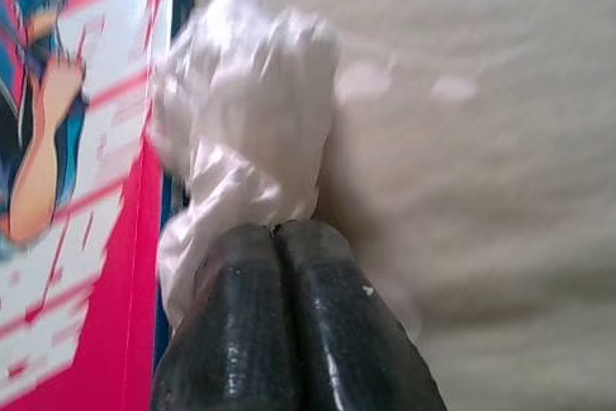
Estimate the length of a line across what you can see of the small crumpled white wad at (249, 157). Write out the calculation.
True span ≈ 4.0 cm
Opposite edges: (157, 151), (321, 162)
Span in the image = √((321 − 157)² + (162 − 151)²) = 164 px
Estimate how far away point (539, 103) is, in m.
0.121
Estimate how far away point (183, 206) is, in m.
0.124
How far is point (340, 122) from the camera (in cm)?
12.8
